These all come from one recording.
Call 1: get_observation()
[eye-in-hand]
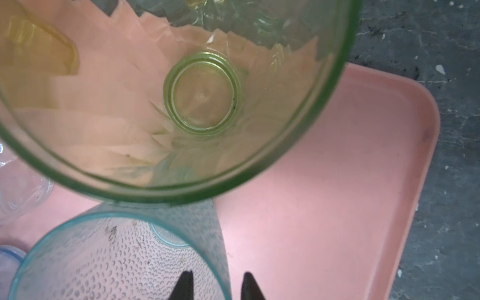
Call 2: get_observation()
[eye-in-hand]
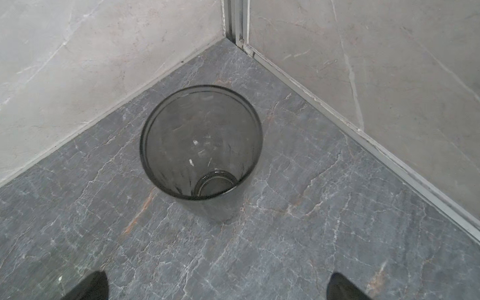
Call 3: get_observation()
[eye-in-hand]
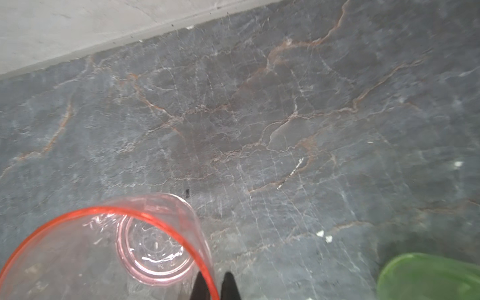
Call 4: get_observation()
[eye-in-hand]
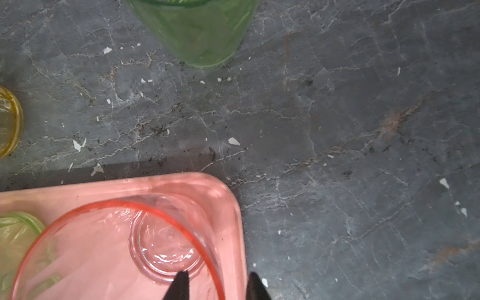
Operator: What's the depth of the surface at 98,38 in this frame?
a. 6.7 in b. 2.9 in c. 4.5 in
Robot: a.
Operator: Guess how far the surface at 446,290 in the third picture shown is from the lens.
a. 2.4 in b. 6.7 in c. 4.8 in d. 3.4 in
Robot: c.
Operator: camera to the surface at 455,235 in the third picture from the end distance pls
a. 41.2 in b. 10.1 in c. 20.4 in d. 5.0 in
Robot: b.
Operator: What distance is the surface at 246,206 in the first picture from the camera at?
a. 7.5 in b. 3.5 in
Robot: a.
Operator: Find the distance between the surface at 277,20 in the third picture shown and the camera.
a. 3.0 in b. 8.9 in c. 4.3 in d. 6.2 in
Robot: b.
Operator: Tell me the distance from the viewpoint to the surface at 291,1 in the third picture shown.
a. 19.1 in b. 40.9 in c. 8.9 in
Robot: c.
